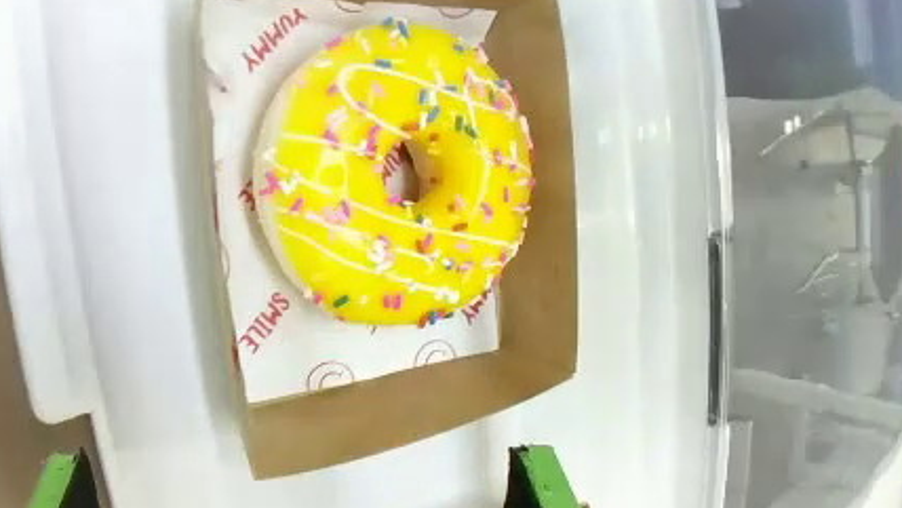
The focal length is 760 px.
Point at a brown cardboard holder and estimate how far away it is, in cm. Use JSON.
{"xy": [315, 431], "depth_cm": 23.5}
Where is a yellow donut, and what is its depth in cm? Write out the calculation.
Position in the image: (380, 258)
Opposite edges: (329, 45), (459, 305)
Size in the image = sqrt((459 - 329)^2 + (305 - 45)^2) = 291 px
Physical size ≈ 8.9 cm
Depth = focal length * physical size / size in the image = 760 * 8.9 / 291 = 23.2 cm
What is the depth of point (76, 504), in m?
0.12
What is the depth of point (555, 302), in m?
0.27
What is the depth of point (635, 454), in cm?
34.1
